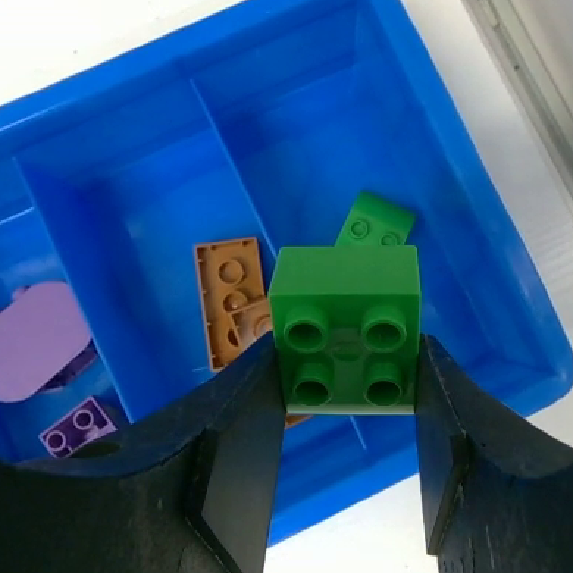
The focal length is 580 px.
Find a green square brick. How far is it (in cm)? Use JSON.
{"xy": [347, 326], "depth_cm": 12.9}
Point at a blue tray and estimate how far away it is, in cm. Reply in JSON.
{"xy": [507, 300], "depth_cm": 24.0}
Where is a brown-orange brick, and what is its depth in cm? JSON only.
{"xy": [228, 293], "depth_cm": 28.5}
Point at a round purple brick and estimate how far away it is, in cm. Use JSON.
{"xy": [27, 347], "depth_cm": 26.0}
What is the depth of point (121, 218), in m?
0.299
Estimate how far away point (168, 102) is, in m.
0.258
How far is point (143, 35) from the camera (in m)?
0.313
